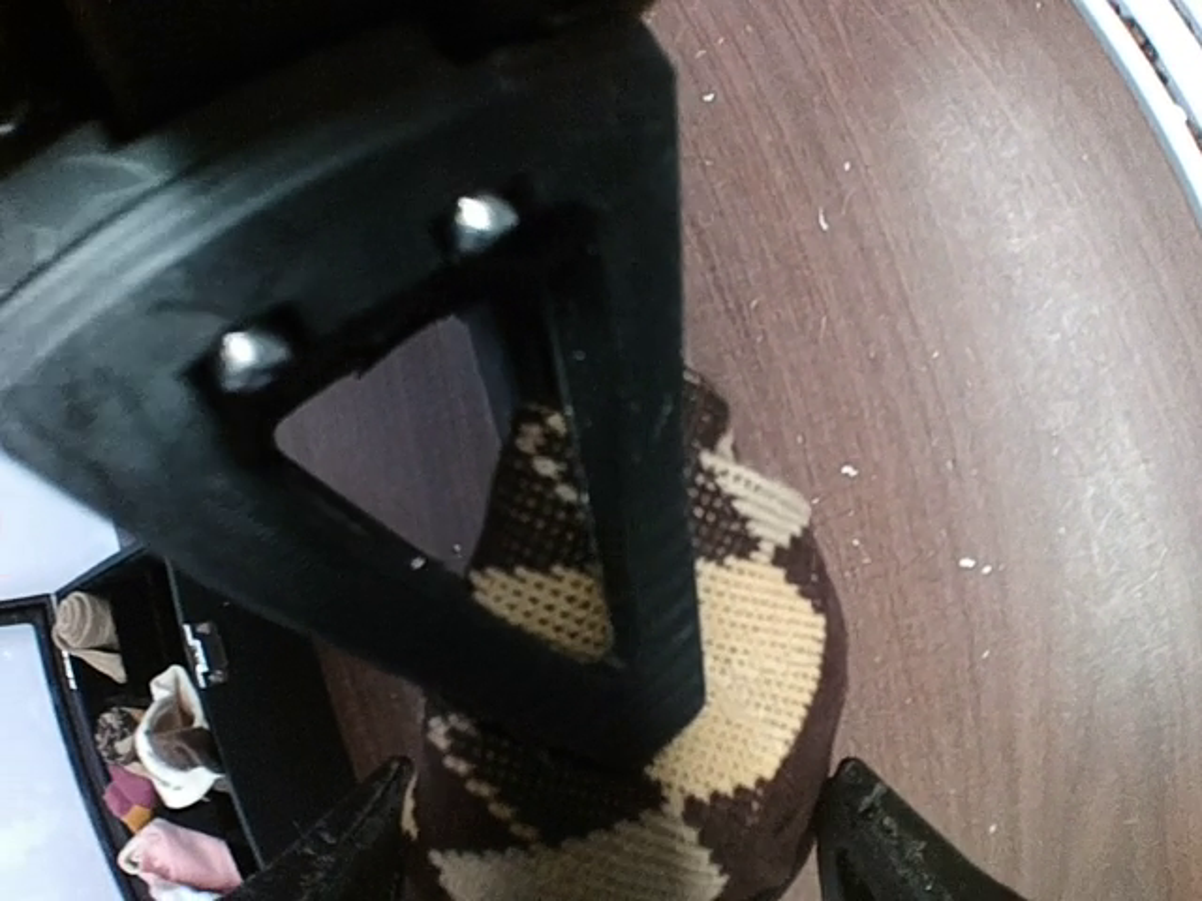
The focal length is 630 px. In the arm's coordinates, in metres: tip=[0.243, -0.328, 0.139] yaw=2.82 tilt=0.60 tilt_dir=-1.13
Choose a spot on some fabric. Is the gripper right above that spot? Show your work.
Fabric: at (85, 633)
Spot straight below the gripper: (624, 796)
Offset right in the picture ≈ -0.416 m
Offset up in the picture ≈ -0.059 m (as if seen from straight overhead; perspective puts the point's pixel above the landing spot)
Picture right, in the arm's axes = (cos(yaw), sin(yaw)) = (cos(2.82), sin(2.82)) = (-0.949, 0.316)
Picture up, in the arm's axes = (-sin(yaw), cos(yaw)) = (-0.316, -0.949)
Move = offset right · picture right + offset up · picture up = -0.416 · (-0.949, 0.316) + (-0.059) · (-0.316, -0.949) = (0.413, -0.075) m
Goal = tip + move = (0.243, -0.328) + (0.413, -0.075) = (0.656, -0.403) m
Distance to move = √(0.413² + (-0.075)²) = 0.420 m
Lined up (within 0.02 m)? 0.420 ≥ 0.02, so no
